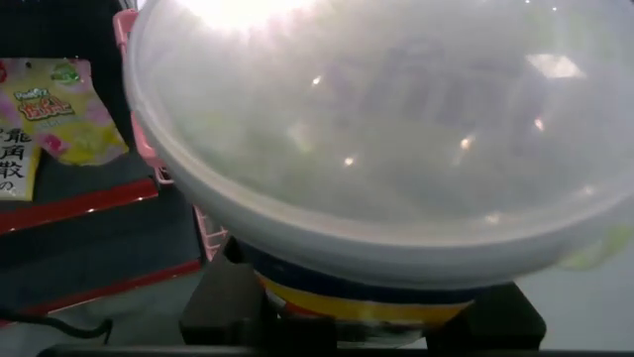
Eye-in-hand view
[INFO] camera-to-spot at pixel (161, 309) distance: 39.3 inches.
[INFO] lens-to-spot at pixel (40, 268) distance: 35.5 inches.
[INFO] range to the spot at pixel (87, 248): 36.9 inches.
[INFO] the spot at pixel (70, 250) depth: 36.6 inches.
[INFO] closer: the spot at pixel (90, 103) or the spot at pixel (25, 255): The spot at pixel (90, 103).
[INFO] the spot at pixel (51, 244) camera depth: 36.6 inches.
